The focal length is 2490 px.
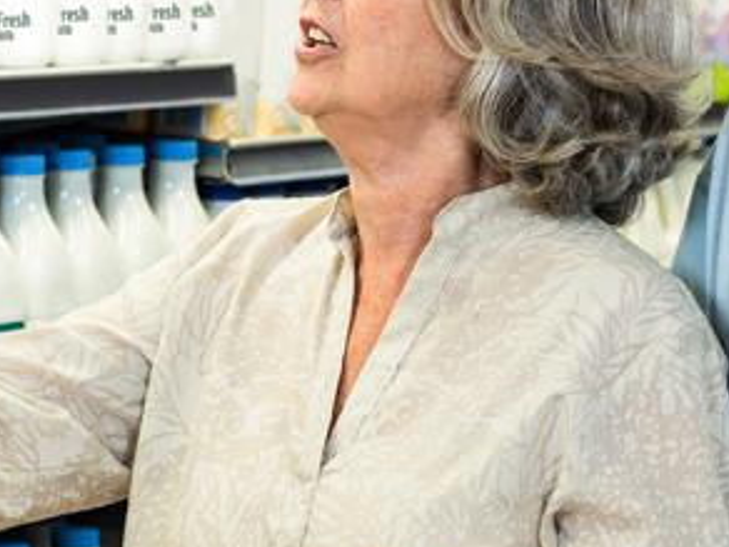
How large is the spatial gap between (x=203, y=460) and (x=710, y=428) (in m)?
0.39

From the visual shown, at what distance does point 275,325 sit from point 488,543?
0.28 meters

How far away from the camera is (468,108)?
1948 mm

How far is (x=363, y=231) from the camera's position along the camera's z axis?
2.01 metres

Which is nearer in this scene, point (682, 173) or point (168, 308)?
point (168, 308)

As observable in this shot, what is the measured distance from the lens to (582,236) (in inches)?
76.4

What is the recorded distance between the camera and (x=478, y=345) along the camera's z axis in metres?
1.87

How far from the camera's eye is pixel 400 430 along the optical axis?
186 cm

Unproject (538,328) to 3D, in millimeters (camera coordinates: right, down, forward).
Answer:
(129, 41, 1857)

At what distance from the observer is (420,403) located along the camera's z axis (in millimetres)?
1861

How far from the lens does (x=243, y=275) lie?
203 cm

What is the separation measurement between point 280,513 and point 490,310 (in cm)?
22

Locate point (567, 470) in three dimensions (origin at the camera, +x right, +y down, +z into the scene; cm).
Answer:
(15, 14, 180)

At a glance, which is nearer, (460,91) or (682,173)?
(460,91)

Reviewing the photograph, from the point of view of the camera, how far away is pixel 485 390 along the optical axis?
6.03 feet

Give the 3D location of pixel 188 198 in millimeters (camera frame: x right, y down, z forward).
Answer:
(-230, -98, 3294)

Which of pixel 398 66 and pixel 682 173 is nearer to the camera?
pixel 398 66

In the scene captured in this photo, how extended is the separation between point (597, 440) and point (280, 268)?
1.13 feet

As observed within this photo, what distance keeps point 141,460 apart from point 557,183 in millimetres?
396

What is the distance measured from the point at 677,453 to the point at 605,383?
2.9 inches

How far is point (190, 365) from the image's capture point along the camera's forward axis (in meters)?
2.01
